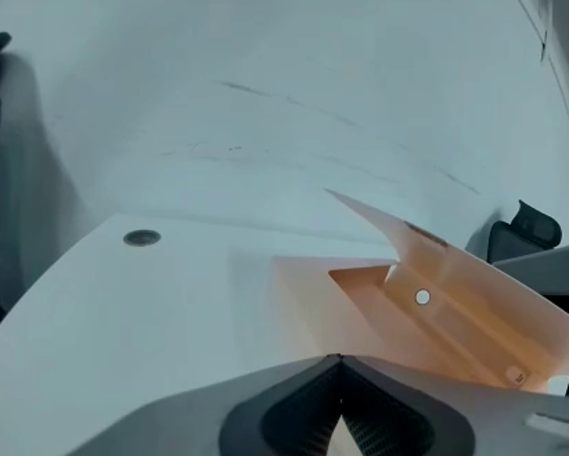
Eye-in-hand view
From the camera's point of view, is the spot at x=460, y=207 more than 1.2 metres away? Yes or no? No.
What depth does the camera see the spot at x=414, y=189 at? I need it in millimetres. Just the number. 585
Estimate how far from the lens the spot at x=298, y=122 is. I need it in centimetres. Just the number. 47
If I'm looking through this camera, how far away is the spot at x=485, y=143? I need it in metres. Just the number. 0.57
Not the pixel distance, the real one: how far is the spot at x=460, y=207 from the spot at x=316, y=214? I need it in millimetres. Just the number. 616
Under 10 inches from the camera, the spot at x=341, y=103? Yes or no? No.
